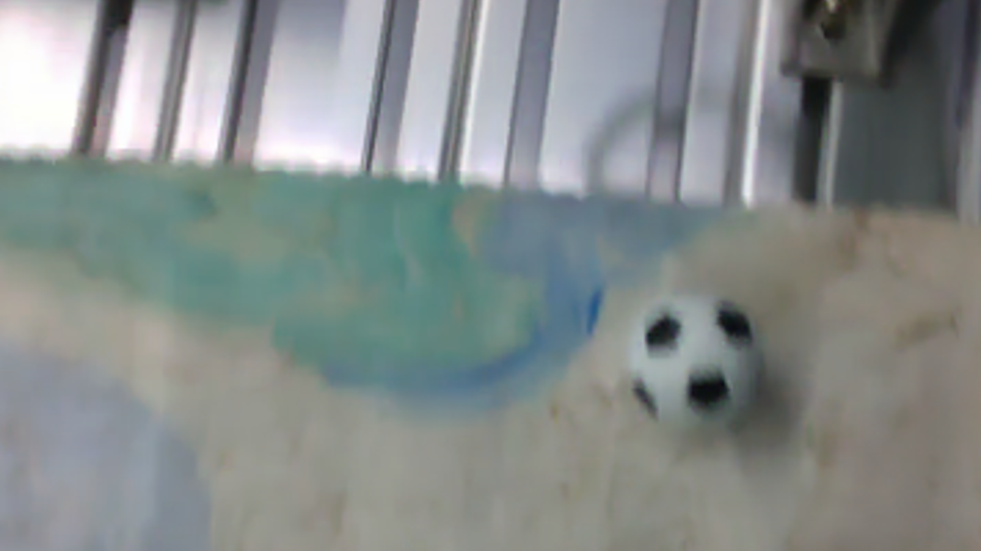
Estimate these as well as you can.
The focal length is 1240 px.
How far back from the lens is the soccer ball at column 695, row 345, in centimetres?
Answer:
roughly 30.1 cm
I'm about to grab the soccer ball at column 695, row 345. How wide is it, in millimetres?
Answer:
roughly 32 mm
